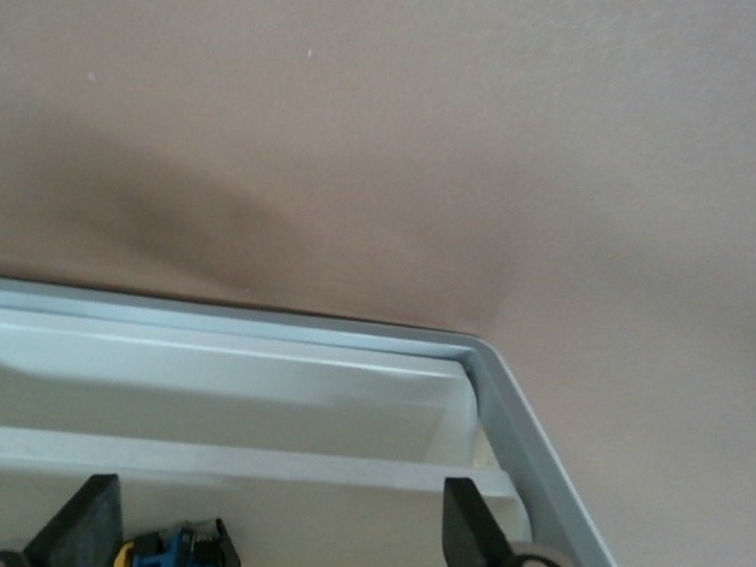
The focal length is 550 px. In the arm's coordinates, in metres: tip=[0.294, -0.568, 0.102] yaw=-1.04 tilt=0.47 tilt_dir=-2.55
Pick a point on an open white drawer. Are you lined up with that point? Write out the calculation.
Open white drawer: at (214, 379)
Where the gripper would land: (284, 317)
Error right in the picture ≈ -0.034 m
Error up in the picture ≈ -0.026 m
Picture right, in the arm's axes = (cos(yaw), sin(yaw)) = (cos(-1.04), sin(-1.04)) = (0.506, -0.862)
Picture up, in the arm's axes = (-sin(yaw), cos(yaw)) = (0.862, 0.506)
Move = error right × picture right + error up × picture up = -0.034 × (0.506, -0.862) + (-0.026) × (0.862, 0.506) = (-0.040, 0.016) m
Goal = tip + move = (0.294, -0.568) + (-0.040, 0.016) = (0.254, -0.552) m
Length of the move = √((-0.040)² + 0.016²) = 0.043 m
Lined up (within 0.02 m)? 0.043 ≥ 0.02, so no
